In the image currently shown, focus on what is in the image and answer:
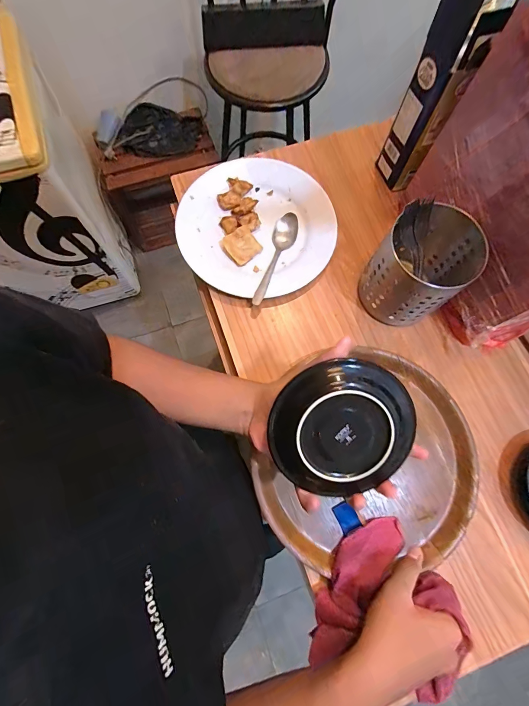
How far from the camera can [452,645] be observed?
1.046 ft

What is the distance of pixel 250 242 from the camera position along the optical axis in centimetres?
51.4

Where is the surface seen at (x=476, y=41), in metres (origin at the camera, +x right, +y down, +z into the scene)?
(0.235, -0.344, 0.362)

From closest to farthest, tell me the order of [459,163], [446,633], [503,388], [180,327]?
[446,633]
[459,163]
[503,388]
[180,327]

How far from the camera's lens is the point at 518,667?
1.353 meters

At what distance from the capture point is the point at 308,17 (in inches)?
37.77

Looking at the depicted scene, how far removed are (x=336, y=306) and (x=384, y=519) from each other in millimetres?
302

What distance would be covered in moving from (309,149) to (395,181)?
159 millimetres

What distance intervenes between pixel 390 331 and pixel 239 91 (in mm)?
913

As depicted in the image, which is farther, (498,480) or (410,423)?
(498,480)

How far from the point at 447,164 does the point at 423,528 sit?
47.8 centimetres

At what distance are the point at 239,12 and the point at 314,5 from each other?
0.213 meters

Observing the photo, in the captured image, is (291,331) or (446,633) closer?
(446,633)

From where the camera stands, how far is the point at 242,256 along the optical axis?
50.7 cm

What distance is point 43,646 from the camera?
0.480 ft

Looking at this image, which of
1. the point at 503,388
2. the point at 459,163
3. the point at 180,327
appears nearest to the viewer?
the point at 459,163

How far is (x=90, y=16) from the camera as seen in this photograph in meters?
0.792

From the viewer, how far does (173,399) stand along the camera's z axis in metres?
0.368

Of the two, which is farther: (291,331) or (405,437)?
(291,331)

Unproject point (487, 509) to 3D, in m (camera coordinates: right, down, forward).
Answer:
(0.298, 0.209, 0.438)

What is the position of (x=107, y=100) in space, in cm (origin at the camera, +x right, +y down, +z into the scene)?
(-55.1, -88.5, 114.7)

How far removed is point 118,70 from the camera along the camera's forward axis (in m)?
1.050

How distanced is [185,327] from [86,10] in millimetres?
1025
